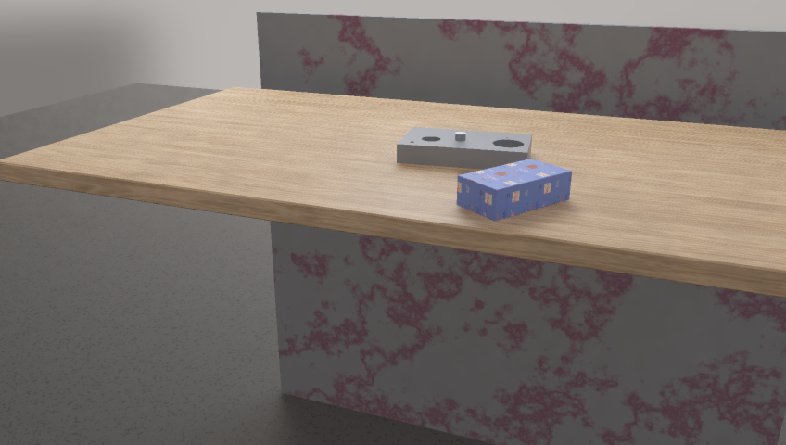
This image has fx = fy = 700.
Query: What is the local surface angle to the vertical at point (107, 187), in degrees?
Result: Approximately 0°
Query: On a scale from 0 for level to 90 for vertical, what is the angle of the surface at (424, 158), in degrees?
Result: Approximately 90°
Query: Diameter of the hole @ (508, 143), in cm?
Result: Approximately 4.6 cm
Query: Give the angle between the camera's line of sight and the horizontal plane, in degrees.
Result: Approximately 21°
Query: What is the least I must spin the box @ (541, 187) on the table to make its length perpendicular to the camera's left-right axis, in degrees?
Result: Approximately 54°
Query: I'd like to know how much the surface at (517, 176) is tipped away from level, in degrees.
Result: Approximately 0°
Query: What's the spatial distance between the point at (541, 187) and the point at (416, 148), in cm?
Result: Approximately 23.8 cm
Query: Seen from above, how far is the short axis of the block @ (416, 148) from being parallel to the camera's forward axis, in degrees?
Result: Approximately 14°
